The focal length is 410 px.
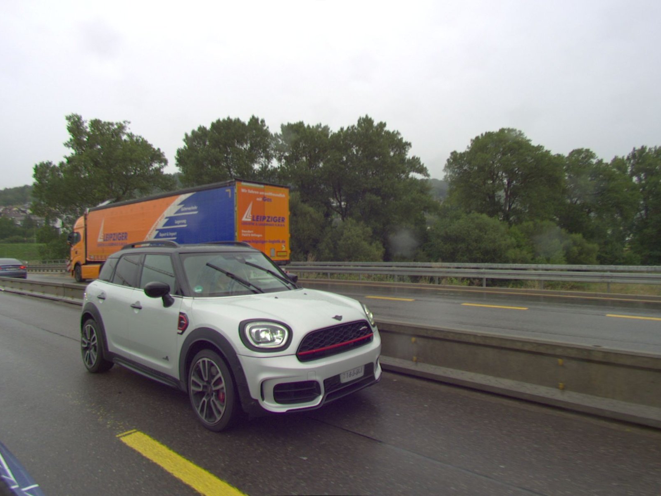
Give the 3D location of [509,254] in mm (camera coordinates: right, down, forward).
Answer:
(29090, 1095, 67740)

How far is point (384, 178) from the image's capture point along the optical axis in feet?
246

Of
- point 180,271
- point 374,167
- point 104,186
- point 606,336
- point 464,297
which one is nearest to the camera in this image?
point 180,271

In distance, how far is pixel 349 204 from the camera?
244 ft

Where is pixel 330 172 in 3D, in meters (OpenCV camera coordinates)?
(0.05, -12.21, 68.90)

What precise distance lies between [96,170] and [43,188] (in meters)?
7.83

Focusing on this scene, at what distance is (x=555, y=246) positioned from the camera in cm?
7776

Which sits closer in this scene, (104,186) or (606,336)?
(606,336)

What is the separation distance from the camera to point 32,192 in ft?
209

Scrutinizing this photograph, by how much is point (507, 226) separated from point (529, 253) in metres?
6.23

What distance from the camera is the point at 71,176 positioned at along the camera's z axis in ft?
207

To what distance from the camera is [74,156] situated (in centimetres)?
6238

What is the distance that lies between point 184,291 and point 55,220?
7295 centimetres

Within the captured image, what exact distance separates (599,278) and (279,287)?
12.5 meters

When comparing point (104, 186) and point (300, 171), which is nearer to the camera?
point (104, 186)

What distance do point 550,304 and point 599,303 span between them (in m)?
1.40

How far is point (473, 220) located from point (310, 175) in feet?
97.5

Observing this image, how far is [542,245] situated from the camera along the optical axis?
80277 millimetres

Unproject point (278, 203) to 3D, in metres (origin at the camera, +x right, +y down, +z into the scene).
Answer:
(-1.82, -1.51, 14.33)

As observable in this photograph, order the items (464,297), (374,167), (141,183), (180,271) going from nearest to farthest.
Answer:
(180,271), (464,297), (141,183), (374,167)

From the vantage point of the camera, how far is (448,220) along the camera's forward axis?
7647cm

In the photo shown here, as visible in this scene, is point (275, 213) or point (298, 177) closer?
point (275, 213)

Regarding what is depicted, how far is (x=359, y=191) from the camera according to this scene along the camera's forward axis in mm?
76020
